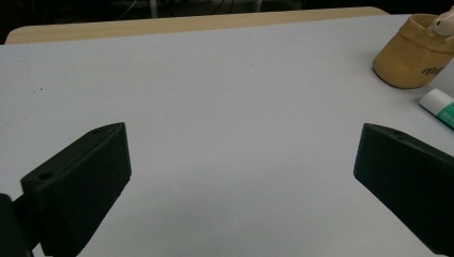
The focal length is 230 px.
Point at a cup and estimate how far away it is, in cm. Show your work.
Position in the image: (411, 57)
Endpoints: (400, 28), (444, 66)
Size in pixels = sqrt((444 - 400)^2 + (66 - 28)^2) = 58 px
Real size ≈ 7.7 cm
Depth = focal length * real size / size in pixels = 230 * 7.7 / 58 = 30.5 cm
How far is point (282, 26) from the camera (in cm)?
42.3
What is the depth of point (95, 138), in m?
0.07
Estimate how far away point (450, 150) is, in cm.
25.9
